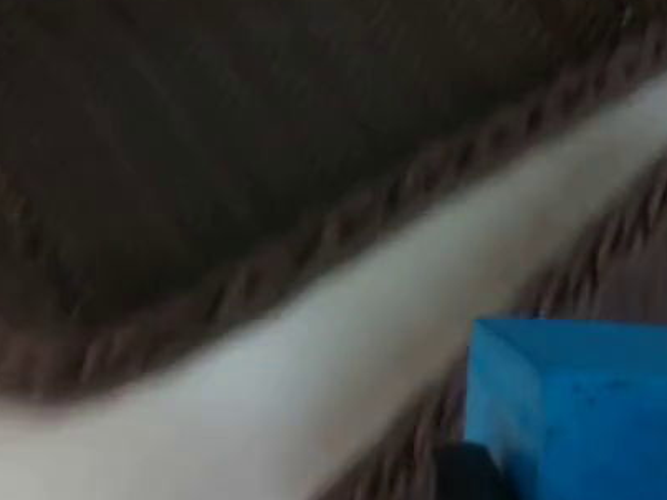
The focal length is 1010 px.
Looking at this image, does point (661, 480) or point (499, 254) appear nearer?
point (661, 480)

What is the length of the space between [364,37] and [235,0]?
4.7cm

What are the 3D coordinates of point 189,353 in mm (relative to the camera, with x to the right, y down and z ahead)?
(-34, 24, 237)

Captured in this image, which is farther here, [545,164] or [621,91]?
[545,164]

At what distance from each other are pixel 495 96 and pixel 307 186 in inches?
2.92

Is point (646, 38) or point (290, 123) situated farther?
point (290, 123)

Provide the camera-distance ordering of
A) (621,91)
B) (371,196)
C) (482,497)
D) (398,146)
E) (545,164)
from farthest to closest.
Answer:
(545,164), (398,146), (621,91), (371,196), (482,497)

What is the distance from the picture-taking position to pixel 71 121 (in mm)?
323

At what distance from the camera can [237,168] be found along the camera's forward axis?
0.320 metres

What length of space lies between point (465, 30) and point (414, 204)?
11.7 centimetres

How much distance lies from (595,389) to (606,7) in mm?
276

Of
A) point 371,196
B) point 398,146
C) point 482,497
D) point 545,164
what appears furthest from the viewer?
point 545,164

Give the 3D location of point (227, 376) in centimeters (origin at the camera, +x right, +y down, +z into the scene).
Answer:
(-3.2, 3.8, 30.7)

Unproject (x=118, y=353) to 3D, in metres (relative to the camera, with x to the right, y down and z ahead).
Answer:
(-0.050, 0.024, 0.234)

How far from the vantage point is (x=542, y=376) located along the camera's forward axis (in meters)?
0.113

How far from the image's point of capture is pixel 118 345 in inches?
9.26

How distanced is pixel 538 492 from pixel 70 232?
8.67 inches

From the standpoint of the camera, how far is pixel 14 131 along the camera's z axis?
0.319 metres

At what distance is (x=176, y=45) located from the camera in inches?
13.40

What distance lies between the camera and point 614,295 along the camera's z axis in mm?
261

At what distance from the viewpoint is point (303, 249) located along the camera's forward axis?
25.1 cm

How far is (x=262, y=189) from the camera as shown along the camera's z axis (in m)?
0.317
